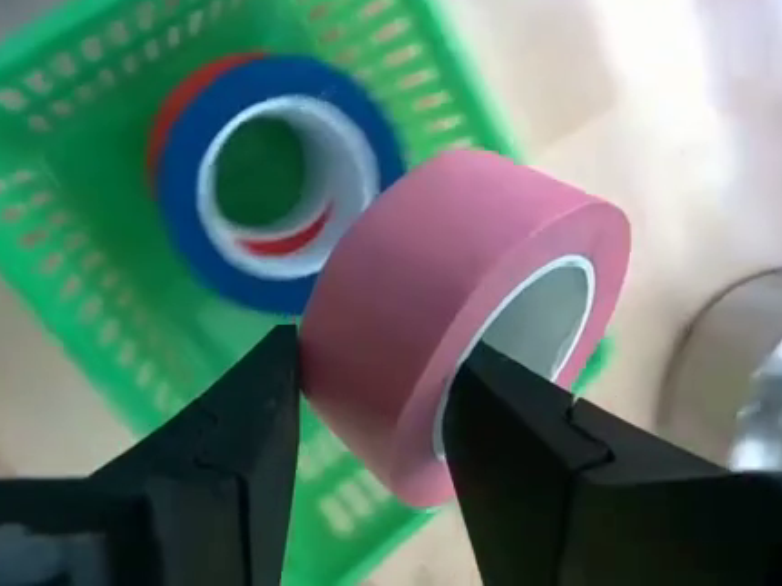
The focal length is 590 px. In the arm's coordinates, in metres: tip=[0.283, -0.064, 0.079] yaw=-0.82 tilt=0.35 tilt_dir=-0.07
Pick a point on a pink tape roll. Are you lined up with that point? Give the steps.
Pink tape roll: pixel (467, 305)
Spot straight below the gripper: (380, 357)
Offset right in the picture ≈ 0.002 m
Offset up in the picture ≈ 0.016 m
Picture right, in the arm's axes = (cos(yaw), sin(yaw)) = (cos(-0.82), sin(-0.82)) = (0.682, -0.731)
Picture up, in the arm's axes = (-sin(yaw), cos(yaw)) = (0.731, 0.682)
Move = offset right × picture right + offset up × picture up = 0.002 × (0.682, -0.731) + 0.016 × (0.731, 0.682) = (0.013, 0.009) m
Target = tip + move = (0.283, -0.064) + (0.013, 0.009) = (0.296, -0.055) m
Distance to move = √(0.013² + 0.009²) = 0.016 m
Lined up (within 0.02 m)? 0.016 < 0.02, so yes
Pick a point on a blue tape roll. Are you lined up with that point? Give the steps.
Blue tape roll: pixel (271, 178)
Spot straight below the gripper: (380, 357)
Offset right in the picture ≈ -0.005 m
Offset up in the picture ≈ 0.034 m
Picture right, in the arm's axes = (cos(yaw), sin(yaw)) = (cos(-0.82), sin(-0.82)) = (0.682, -0.731)
Picture up, in the arm's axes = (-sin(yaw), cos(yaw)) = (0.731, 0.682)
Move = offset right × picture right + offset up × picture up = -0.005 × (0.682, -0.731) + 0.034 × (0.731, 0.682) = (0.021, 0.027) m
Target = tip + move = (0.283, -0.064) + (0.021, 0.027) = (0.304, -0.037) m
Distance to move = √(0.021² + 0.027²) = 0.034 m
Lined up (within 0.02 m)? 0.034 ≥ 0.02, so no
